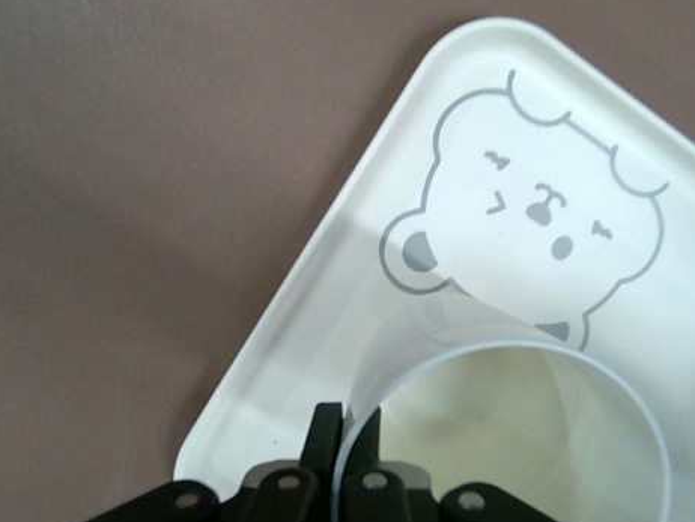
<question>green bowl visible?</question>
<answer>no</answer>
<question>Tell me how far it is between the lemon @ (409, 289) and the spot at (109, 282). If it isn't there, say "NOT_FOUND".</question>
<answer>NOT_FOUND</answer>
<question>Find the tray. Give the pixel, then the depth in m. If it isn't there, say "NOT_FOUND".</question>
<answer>(348, 270), 0.213 meters</answer>
